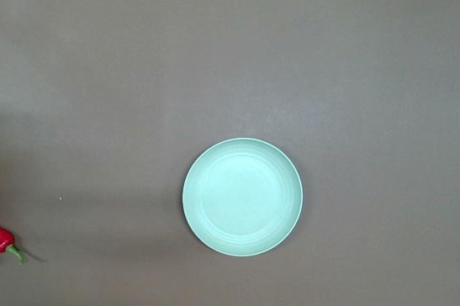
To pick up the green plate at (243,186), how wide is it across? 225 millimetres wide.
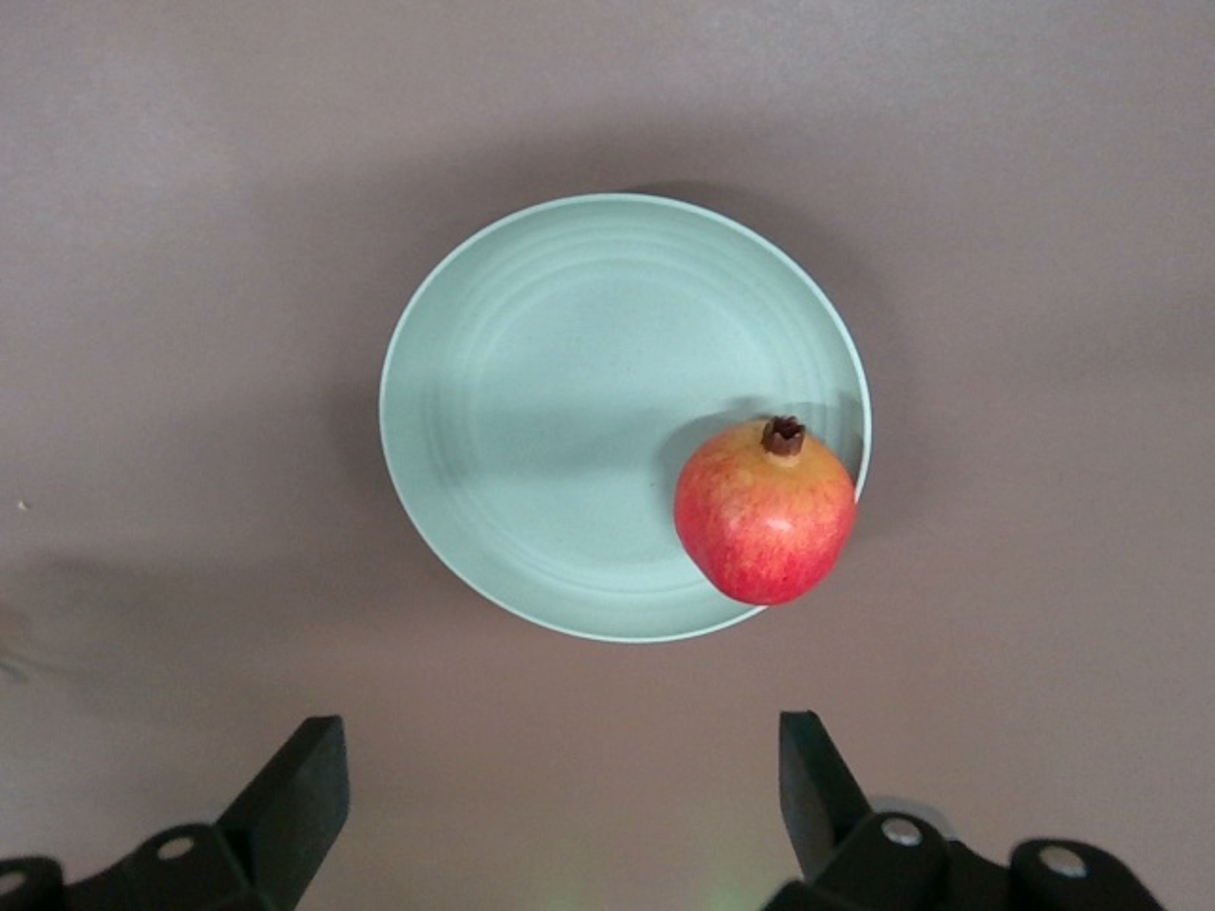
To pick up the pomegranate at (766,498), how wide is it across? 74 millimetres wide.
